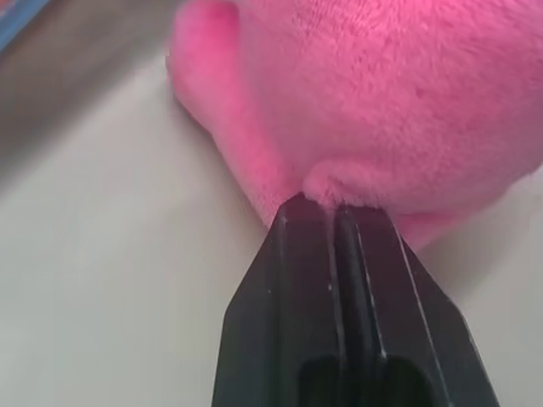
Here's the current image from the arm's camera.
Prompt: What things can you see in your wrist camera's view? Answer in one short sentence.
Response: I can see a fuzzy pink plush, my dark gripper fingers, a pale surface and part of a blue-edged item in the top left corner.

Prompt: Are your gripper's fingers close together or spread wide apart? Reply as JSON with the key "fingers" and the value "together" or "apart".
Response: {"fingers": "together"}

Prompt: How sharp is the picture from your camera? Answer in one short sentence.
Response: The picture is somewhat soft and lacks fine detail.

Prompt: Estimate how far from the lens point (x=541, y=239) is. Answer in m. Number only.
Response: 0.136

